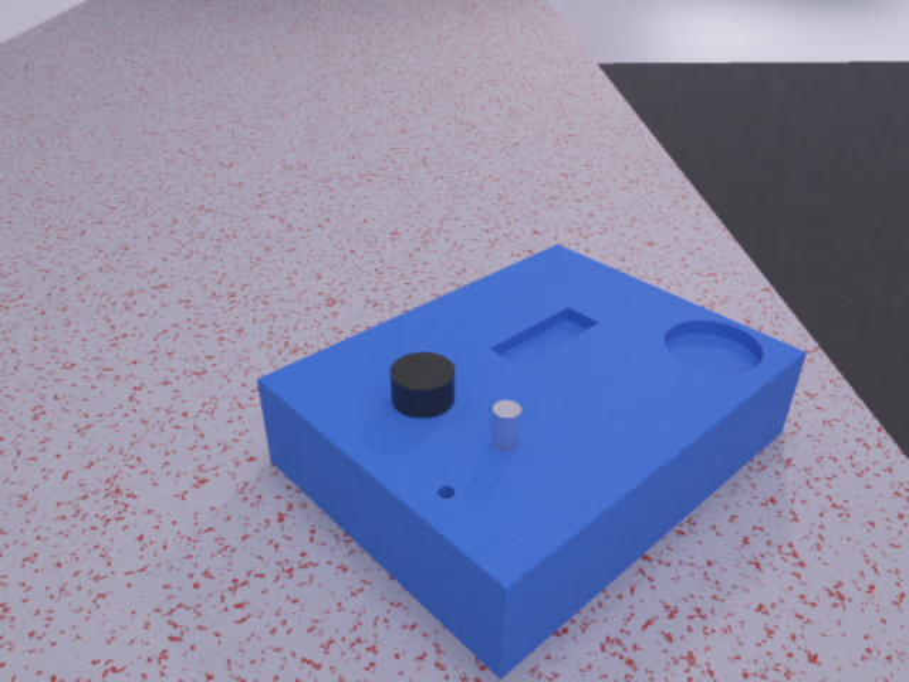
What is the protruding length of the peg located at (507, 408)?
Around 1.6cm

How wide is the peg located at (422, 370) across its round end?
Around 2.6cm

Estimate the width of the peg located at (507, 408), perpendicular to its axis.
Around 1.0cm

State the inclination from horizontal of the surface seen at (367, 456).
Around 0°

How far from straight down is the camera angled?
Around 57°

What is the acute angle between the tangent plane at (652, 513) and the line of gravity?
Around 0°

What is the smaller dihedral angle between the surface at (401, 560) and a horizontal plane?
Around 90°

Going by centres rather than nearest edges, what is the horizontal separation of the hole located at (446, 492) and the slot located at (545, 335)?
Around 10.9cm

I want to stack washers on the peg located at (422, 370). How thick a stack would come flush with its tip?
Around 1.4cm

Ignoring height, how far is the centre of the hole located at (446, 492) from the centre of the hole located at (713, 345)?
Around 15.0cm

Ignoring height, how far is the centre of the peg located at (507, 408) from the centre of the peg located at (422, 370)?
Around 4.1cm

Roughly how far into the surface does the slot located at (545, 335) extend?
Around 0.7cm

